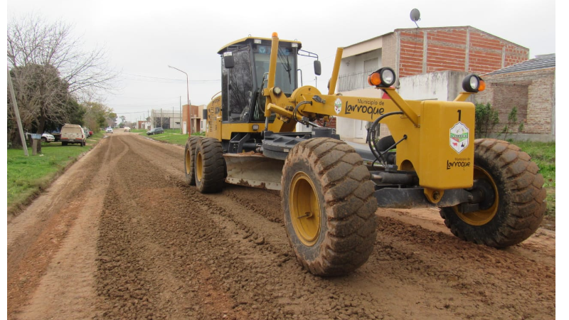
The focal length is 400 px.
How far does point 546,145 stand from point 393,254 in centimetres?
1253

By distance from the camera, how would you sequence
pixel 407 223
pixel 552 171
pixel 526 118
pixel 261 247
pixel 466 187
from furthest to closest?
pixel 526 118 > pixel 552 171 > pixel 407 223 > pixel 261 247 > pixel 466 187

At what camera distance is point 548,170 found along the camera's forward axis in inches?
376

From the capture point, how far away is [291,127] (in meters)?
7.20

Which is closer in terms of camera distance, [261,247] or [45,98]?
[261,247]

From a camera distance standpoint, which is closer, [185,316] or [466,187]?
[185,316]

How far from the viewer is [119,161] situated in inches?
674

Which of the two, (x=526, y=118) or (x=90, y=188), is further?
(x=526, y=118)

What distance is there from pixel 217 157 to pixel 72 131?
1133 inches

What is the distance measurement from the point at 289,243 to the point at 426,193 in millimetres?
1483

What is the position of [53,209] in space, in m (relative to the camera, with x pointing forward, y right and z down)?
(7.71, -4.50, 0.96)

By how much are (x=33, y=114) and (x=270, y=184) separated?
1820 centimetres

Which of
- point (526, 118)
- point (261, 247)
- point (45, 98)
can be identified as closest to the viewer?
point (261, 247)

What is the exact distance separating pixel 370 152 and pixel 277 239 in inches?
68.8

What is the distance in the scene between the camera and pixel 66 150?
24.6 m

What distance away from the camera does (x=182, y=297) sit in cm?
350

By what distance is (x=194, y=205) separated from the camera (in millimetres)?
7281

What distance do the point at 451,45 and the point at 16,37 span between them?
22.4m

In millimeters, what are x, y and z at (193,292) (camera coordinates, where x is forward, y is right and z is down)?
(3578, -821, 1200)

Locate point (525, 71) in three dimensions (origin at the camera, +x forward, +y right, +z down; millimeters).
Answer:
(15914, 9691, -3564)

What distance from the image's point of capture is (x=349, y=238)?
3.33 m

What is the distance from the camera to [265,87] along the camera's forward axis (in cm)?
723

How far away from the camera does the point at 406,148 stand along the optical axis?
411 centimetres
